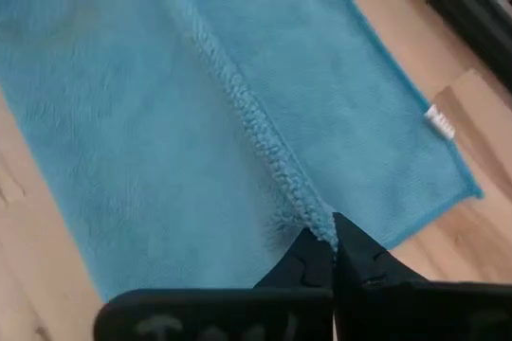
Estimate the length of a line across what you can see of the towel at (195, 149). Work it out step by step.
Physical size ≈ 24.8 cm
Edges: (30, 149), (456, 149)
Size in pixels = 456 − 30 = 426 px
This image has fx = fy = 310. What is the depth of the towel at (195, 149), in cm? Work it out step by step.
Depth = focal length × physical size ÷ size in pixels = 310 × 24.8 ÷ 426 = 18.0 cm
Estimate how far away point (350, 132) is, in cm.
18.6
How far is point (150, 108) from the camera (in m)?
0.18
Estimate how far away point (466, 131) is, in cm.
18.9
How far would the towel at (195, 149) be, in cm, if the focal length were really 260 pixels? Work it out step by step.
Depth = focal length × physical size ÷ size in pixels = 260 × 24.8 ÷ 426 = 15.1 cm
